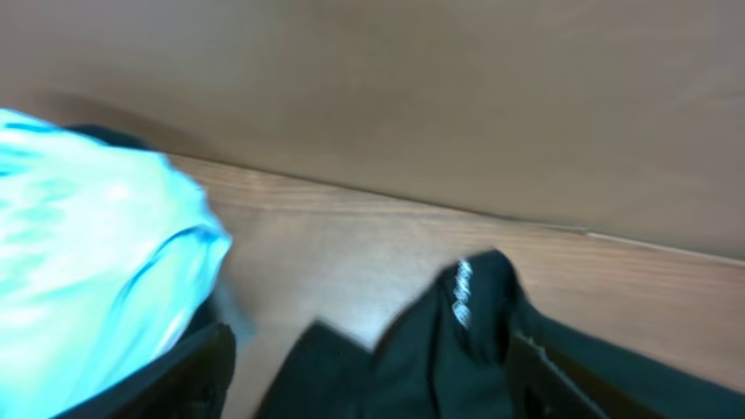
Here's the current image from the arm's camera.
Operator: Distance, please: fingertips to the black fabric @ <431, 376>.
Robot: Distance is 13.3 inches.
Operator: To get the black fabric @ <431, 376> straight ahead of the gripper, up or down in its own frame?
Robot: It's down in the gripper's frame.
